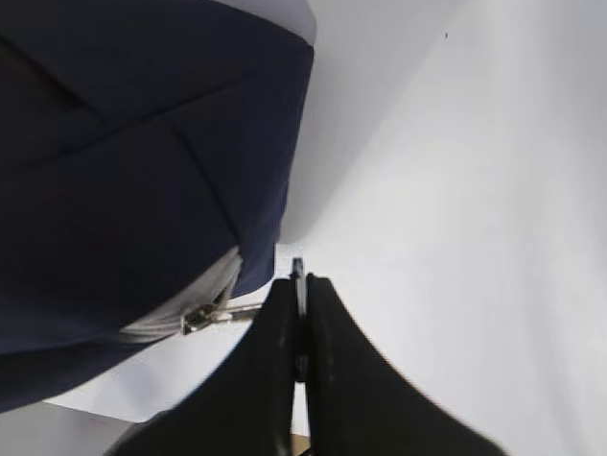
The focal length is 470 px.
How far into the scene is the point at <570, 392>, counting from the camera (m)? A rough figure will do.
0.24 m.
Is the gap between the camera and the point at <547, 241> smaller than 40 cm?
yes
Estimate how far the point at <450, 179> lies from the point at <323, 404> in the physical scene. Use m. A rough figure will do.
roughly 0.18 m
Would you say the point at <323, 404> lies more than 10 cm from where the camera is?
no
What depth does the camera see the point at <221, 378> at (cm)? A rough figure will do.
Close to 8 cm.
